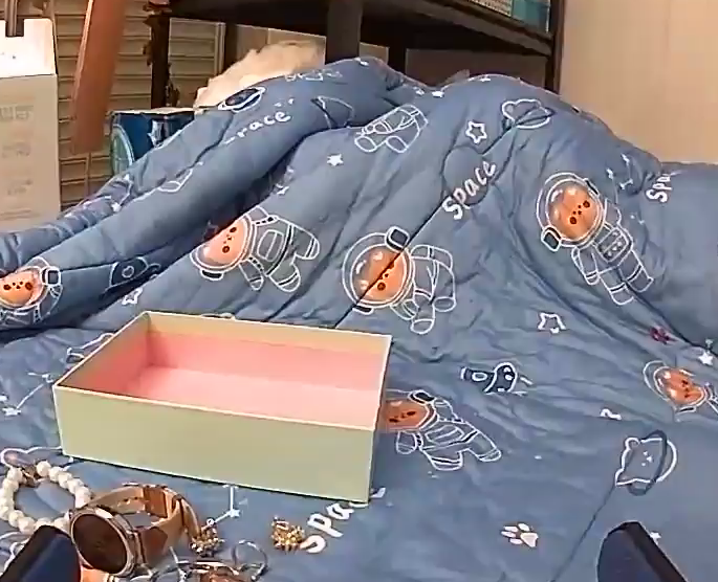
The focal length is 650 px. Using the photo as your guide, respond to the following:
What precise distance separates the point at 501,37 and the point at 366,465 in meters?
1.118

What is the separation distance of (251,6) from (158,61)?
0.252 metres

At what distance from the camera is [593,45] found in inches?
55.57

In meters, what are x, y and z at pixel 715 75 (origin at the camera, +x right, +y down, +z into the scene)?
(0.797, -0.495, 1.231)

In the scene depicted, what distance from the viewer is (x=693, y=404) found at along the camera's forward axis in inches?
19.73

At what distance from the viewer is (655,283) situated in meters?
0.569

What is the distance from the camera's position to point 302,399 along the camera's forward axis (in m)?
0.480

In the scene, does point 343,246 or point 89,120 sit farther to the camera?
point 89,120

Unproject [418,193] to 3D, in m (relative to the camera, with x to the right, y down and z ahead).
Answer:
(0.056, -0.091, 0.593)

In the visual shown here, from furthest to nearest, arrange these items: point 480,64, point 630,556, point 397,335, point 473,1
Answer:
point 480,64
point 473,1
point 397,335
point 630,556

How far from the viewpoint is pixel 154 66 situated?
1.183 m

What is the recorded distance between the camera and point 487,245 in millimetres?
603

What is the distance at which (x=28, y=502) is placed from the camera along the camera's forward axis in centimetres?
31.7

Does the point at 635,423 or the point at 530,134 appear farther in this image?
the point at 530,134

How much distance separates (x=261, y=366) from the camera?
50.2cm

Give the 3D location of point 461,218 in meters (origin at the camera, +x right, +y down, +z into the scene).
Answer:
(0.096, -0.069, 0.599)

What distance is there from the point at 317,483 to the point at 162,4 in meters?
1.065

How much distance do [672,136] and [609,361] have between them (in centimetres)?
101.8

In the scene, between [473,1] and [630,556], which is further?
[473,1]

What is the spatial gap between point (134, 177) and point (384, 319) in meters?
0.331

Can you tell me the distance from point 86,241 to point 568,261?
45.2cm

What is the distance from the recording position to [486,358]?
22.05 inches

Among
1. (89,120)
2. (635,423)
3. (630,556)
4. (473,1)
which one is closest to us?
(630,556)
